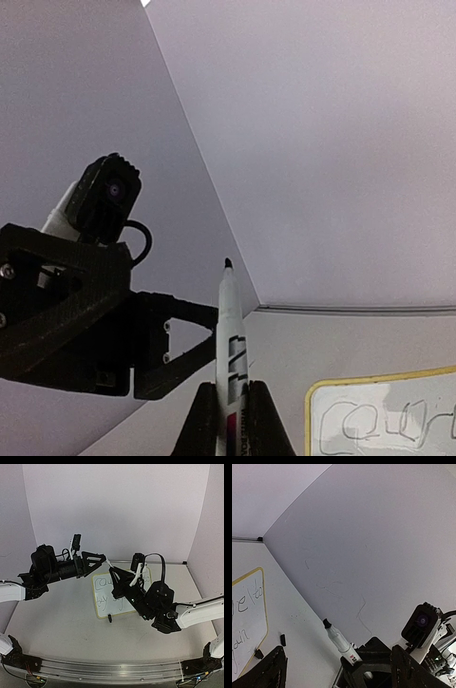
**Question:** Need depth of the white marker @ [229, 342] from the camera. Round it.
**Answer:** 10 centimetres

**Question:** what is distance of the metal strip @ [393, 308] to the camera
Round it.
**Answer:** 65 centimetres

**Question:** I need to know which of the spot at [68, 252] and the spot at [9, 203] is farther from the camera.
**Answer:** the spot at [9, 203]

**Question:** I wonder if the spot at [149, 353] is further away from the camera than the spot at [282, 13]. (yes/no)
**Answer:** no

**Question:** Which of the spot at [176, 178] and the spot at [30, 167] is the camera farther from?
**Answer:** the spot at [176, 178]

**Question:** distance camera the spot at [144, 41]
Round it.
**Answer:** 79 centimetres

